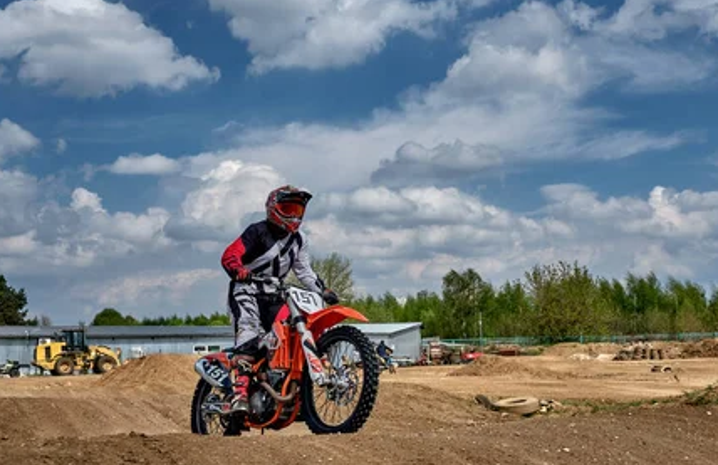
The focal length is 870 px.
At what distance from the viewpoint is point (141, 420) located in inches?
745

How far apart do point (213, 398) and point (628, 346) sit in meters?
60.4

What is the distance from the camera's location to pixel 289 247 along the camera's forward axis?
9714 millimetres

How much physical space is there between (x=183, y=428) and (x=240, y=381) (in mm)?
9022

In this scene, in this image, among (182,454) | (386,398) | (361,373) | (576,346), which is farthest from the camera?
(576,346)

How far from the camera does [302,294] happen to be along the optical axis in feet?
30.3

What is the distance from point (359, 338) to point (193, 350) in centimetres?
6854

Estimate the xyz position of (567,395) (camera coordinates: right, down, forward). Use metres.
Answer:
(6.74, 5.27, 28.32)

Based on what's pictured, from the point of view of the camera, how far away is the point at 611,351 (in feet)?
217

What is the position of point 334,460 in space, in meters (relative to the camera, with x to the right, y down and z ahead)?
(-0.20, 1.83, 6.97)

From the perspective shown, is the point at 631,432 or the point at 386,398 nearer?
the point at 631,432

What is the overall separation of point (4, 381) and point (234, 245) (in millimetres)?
37435

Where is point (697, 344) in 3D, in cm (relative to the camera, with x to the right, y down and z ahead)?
(2368, 790, 6181)

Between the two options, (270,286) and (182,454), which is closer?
(182,454)

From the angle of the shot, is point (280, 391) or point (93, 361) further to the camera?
point (93, 361)

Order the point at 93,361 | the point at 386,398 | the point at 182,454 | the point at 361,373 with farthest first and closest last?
the point at 93,361
the point at 386,398
the point at 361,373
the point at 182,454

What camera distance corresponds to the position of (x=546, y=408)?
21795mm

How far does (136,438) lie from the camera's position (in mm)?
7321

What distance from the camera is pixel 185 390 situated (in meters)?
31.4

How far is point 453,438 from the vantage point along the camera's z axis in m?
8.17

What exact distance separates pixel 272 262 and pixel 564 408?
1388 cm

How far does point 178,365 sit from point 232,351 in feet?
94.3

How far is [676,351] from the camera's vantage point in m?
61.3
